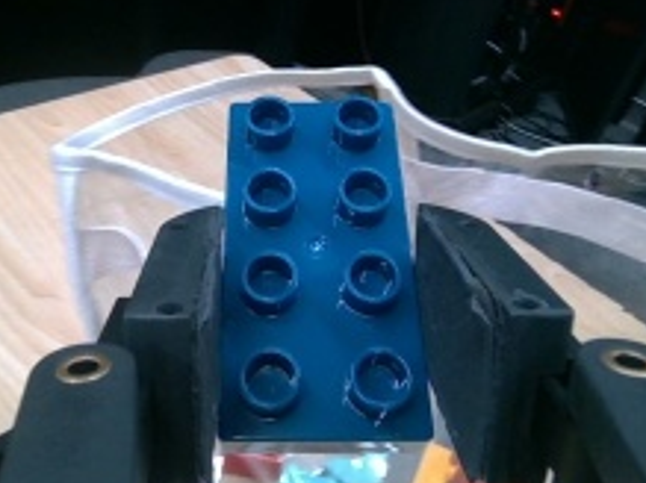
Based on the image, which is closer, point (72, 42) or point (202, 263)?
point (202, 263)

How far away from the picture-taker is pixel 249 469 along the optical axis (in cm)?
34.1

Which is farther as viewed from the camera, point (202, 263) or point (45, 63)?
point (45, 63)

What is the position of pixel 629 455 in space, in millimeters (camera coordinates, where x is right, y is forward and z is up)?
(25, 57, -18)

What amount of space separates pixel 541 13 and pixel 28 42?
4.773 ft

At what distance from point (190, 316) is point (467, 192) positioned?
285mm

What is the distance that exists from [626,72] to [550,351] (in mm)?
1680

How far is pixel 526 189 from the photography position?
332 mm

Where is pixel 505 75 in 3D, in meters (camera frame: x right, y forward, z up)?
(0.535, 1.926, 0.495)

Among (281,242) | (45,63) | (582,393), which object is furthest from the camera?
(45,63)

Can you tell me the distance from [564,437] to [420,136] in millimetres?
236

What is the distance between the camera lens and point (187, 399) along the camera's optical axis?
0.069m

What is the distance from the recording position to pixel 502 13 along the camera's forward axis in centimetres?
183.3

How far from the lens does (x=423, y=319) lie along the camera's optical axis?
0.318 feet

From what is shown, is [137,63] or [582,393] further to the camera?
[137,63]

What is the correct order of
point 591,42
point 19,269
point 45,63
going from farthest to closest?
point 591,42 > point 45,63 > point 19,269

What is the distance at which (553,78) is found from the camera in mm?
2068

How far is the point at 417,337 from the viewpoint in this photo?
0.321ft

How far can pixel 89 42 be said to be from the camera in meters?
1.502

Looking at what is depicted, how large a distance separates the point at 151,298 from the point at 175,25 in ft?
5.529

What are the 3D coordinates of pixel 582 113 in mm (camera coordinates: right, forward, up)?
(715, 1829, 358)

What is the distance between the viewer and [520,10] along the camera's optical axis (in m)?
1.887

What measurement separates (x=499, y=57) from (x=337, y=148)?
190.5 cm
